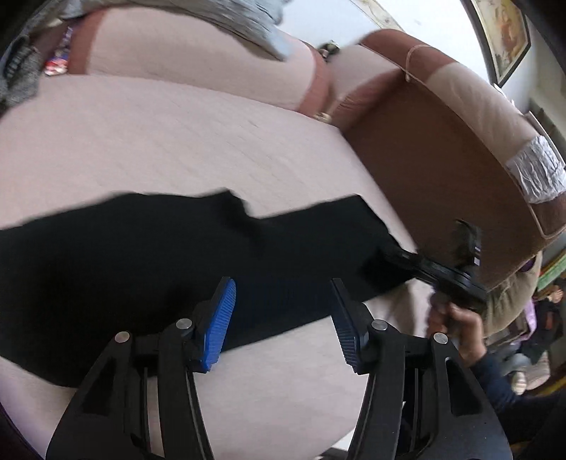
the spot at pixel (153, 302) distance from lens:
148 millimetres
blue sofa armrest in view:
no
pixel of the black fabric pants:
(159, 254)
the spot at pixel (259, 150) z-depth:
365 millimetres
